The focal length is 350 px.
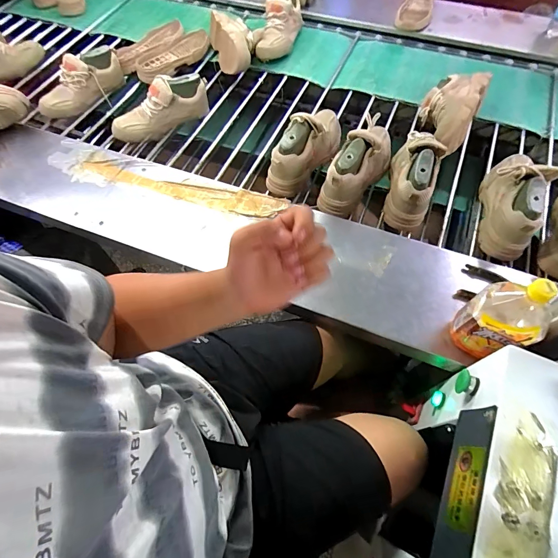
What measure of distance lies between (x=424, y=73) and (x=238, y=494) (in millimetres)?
1427

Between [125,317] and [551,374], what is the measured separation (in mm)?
557

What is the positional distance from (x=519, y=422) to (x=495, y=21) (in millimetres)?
1554

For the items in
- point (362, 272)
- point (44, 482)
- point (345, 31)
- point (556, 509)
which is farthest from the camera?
point (345, 31)

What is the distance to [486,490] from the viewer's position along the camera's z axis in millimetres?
415

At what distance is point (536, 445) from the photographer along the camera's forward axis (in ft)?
1.433

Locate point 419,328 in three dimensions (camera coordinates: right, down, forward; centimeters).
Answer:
(27.1, 9.5, 67.4)

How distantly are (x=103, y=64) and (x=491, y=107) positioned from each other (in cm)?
132.1

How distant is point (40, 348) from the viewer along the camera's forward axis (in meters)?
0.247

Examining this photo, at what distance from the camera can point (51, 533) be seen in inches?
8.07

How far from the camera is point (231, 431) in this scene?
52.0 cm

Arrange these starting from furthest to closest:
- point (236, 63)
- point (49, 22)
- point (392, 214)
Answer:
point (49, 22) → point (236, 63) → point (392, 214)

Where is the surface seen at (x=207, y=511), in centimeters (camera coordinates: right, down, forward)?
(-7.8, 25.2, 37.9)

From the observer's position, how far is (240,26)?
1.207 m

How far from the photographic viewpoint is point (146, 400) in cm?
32.3

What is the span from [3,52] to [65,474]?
161.6 centimetres

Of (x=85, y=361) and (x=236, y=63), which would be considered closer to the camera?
(x=85, y=361)

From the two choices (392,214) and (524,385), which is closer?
(524,385)

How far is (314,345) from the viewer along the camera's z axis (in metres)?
0.677

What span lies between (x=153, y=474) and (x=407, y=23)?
1.550 metres

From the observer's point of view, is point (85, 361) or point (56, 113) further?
point (56, 113)

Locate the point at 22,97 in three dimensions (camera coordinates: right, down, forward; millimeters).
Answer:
(-704, -498, 960)

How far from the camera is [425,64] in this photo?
126.1cm
